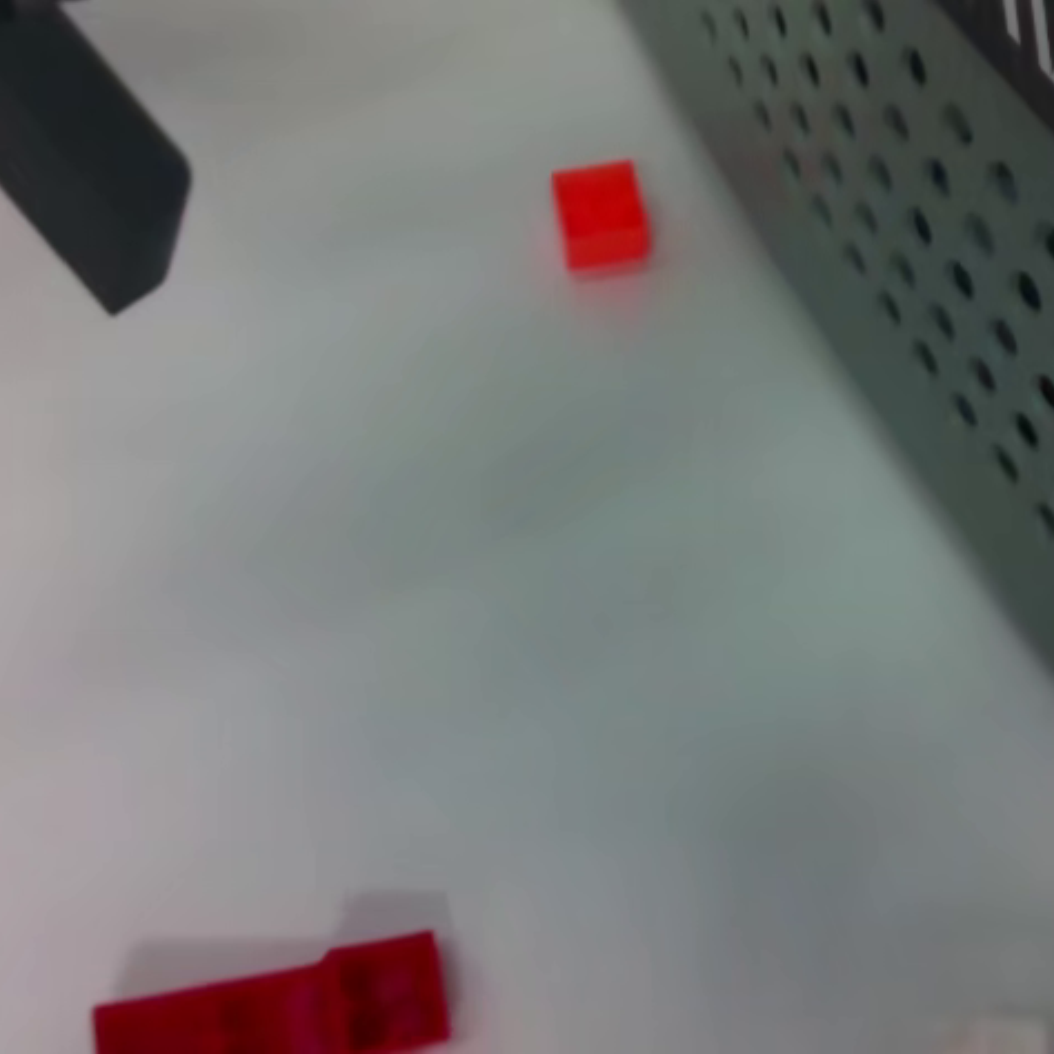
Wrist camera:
Operator: Where along the depth axis is the red cube, counting from the camera? Tell me briefly.
Robot: About 24.5 cm.
Operator: How wide is the red cube, for grasping purposes? Tell me briefly.
Robot: roughly 1.6 cm
